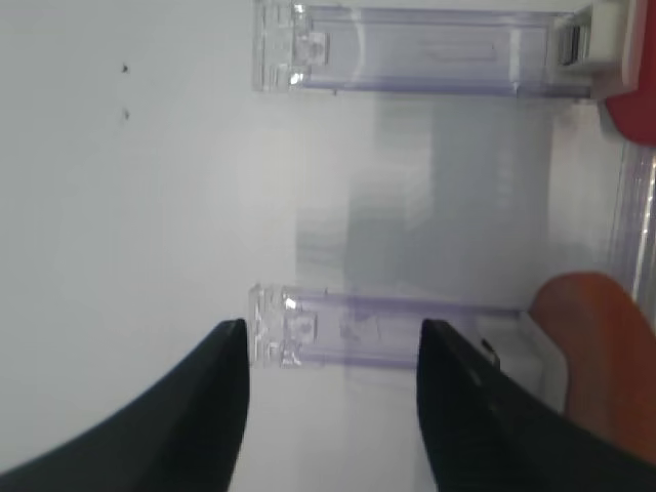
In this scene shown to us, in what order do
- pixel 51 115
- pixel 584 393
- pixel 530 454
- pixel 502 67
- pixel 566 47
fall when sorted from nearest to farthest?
pixel 530 454
pixel 584 393
pixel 566 47
pixel 502 67
pixel 51 115

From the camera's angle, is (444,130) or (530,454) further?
(444,130)

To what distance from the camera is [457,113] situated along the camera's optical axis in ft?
0.74

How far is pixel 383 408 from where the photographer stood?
0.25 m

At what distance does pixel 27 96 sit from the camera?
0.24m

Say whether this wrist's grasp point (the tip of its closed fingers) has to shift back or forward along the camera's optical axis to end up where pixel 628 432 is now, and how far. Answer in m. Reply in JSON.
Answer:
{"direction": "forward", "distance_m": 0.023}

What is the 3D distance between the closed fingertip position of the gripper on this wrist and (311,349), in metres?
0.13

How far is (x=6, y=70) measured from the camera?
24.0 centimetres

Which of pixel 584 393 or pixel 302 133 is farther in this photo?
pixel 302 133

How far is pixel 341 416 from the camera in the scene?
0.25m

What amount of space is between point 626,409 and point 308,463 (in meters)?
0.16

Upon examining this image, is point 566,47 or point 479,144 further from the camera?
point 479,144

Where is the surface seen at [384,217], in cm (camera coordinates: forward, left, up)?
(23.5, -2.6, 0.2)

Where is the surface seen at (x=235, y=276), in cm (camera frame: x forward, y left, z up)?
(24.5, 4.6, -2.6)

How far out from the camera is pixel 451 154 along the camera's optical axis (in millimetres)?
228

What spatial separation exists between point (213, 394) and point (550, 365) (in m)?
0.14

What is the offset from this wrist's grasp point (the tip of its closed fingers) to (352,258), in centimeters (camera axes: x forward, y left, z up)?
(11.7, -1.0, 1.1)

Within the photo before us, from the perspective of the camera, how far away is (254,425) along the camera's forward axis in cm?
25.6

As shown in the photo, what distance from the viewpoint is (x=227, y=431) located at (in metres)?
0.10

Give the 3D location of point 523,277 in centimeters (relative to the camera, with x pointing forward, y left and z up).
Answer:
(23.2, -8.9, -2.5)

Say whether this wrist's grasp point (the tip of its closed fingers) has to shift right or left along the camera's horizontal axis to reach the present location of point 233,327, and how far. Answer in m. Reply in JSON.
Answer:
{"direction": "left", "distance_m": 0.022}

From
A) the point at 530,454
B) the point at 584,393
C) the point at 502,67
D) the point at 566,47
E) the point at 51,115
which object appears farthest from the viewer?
the point at 51,115

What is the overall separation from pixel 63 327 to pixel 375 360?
159 mm

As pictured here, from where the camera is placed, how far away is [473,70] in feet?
0.73

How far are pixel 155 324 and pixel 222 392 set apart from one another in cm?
17.0

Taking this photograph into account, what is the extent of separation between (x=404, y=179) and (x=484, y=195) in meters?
0.04
